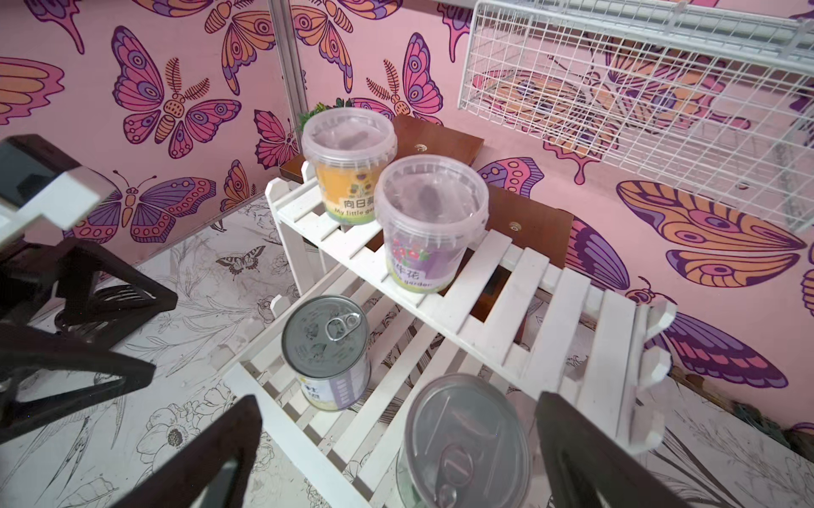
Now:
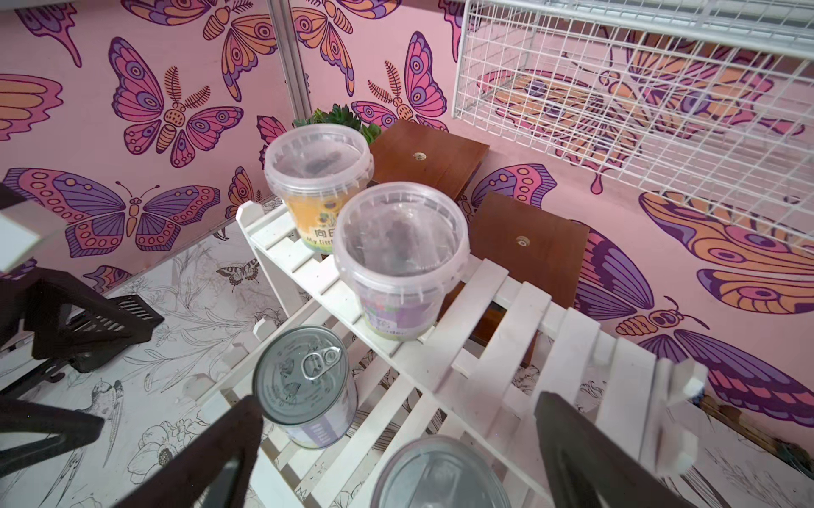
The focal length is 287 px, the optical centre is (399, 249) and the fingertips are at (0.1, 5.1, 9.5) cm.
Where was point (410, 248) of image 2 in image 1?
[440, 206]
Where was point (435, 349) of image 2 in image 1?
[454, 300]
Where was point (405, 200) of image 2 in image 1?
[430, 171]
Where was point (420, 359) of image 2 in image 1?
[442, 308]
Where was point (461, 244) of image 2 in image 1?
[484, 202]
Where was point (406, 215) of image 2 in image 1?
[432, 182]
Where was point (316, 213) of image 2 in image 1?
[347, 184]
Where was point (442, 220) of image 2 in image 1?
[463, 187]
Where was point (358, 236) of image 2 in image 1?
[394, 197]
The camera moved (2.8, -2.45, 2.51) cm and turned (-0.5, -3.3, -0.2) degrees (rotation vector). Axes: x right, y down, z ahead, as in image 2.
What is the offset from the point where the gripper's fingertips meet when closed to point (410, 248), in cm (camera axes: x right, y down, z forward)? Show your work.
Match in image 1: (440, 206)
Lens distortion: small
With the camera's turn undone = (440, 206) rotated by (0.5, 3.3, 0.2) degrees = (457, 203)
Parallax in x = 457 - 410 = 47 px
Pixels from centre = 457 - 399 = 58 px
Depth = (focal length · move right - pixels from centre · move ahead) / parallax = (287 · 2.8 - 58 · 2.51) / 47 = (803.6 - 145.58) / 47 = 658.02 / 47 = 14.0 cm
Right of the camera = (x - centre x) · depth / focal length = (410 - 399) · 14.0 / 287 = 0.5 cm
Down from the camera = (y - centre y) · depth / focal length = (248 - 249) · 14.0 / 287 = 0.0 cm
From the fingertips = (right, down, depth) - fingertips = (0.5, 0.0, 14.0) - (0.1, 5.1, 9.5) = (0.4, -5.1, 4.5) cm
Would the fingertips close on that exact spot? no
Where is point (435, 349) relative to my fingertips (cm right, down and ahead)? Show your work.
Match in image 1: (454, 300)
Lens distortion: small
With the camera's turn undone = (454, 300) rotated by (0.5, 3.3, 0.2) degrees = (471, 298)
Parallax in y = 298 - 349 = -51 px
Pixels from centre = 298 - 249 = 49 px
Depth = (focal length · move down - pixels from centre · move ahead) / parallax = (287 · (-2.45) - 49 · 2.51) / (-51) = (-703.15 - 122.99) / (-51) = -826.14 / (-51) = 16.2 cm
Right of the camera ≈ 2.0 cm
Down from the camera ≈ 5.3 cm
From the fingertips = (right, down, depth) - fingertips = (2.0, 5.3, 16.2) - (0.1, 5.1, 9.5) = (1.9, 0.2, 6.7) cm
Would the fingertips close on that exact spot? no
